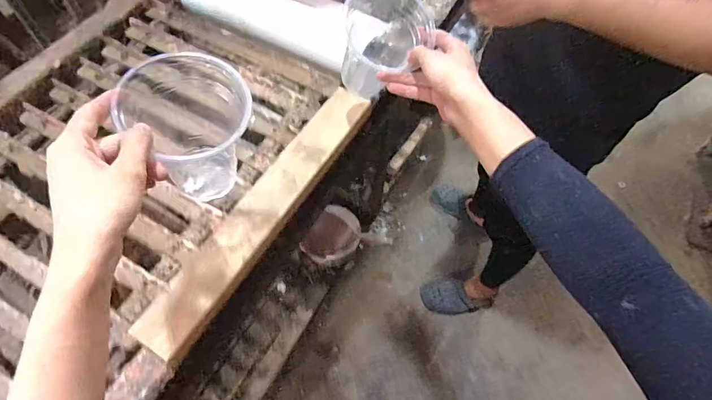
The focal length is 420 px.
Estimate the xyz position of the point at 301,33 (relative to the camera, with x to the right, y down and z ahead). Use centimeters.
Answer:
(-11.5, -35.4, 88.2)

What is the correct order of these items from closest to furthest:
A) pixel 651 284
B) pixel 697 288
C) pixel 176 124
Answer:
pixel 651 284 → pixel 176 124 → pixel 697 288

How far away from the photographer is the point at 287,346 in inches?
45.56

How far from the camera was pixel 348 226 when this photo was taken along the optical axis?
1.338m

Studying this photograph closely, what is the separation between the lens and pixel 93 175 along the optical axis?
0.303 m

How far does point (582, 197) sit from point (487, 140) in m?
0.102

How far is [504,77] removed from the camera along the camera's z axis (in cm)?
89.0

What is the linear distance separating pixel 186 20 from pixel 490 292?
4.040 feet

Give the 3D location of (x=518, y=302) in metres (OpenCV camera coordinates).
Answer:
(0.605, 0.382, 1.551)

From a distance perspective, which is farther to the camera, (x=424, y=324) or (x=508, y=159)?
(x=424, y=324)

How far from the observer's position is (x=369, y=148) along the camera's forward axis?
4.294ft

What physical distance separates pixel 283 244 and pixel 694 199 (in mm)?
1705

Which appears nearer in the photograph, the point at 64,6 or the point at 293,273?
the point at 293,273

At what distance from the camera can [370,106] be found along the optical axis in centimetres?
73.2

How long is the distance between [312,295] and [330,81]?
2.873 ft

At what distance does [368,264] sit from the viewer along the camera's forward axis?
1547 millimetres

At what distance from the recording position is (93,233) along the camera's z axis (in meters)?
0.285

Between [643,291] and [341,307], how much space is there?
1.233 m

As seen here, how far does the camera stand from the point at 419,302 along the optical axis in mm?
1510

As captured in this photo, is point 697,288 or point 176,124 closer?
point 176,124

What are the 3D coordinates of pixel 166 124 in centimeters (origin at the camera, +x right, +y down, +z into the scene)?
(-33.2, -13.2, 73.1)

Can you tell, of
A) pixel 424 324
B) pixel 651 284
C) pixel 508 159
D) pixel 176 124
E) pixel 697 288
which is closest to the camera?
pixel 651 284

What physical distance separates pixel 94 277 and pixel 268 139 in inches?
19.37
